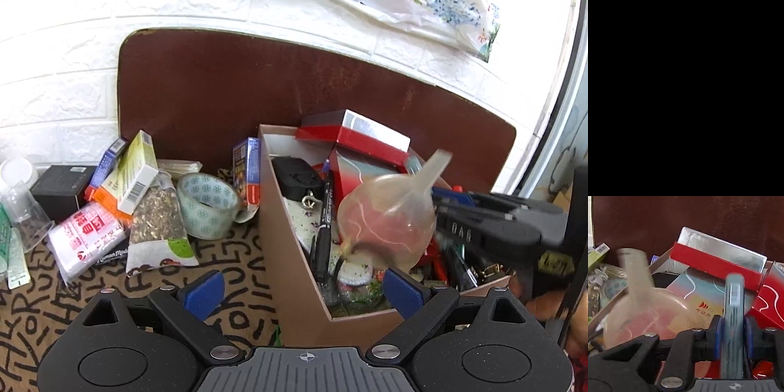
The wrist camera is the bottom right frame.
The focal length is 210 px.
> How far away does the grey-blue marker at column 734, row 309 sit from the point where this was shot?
That's 5.3 inches.
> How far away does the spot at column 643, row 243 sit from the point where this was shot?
That's 15.9 inches.
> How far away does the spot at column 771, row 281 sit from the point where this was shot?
That's 8.6 inches.
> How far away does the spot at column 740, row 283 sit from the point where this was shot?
That's 5.8 inches.
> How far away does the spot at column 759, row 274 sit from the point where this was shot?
That's 8.0 inches.
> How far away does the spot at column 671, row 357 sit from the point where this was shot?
That's 3.0 inches.
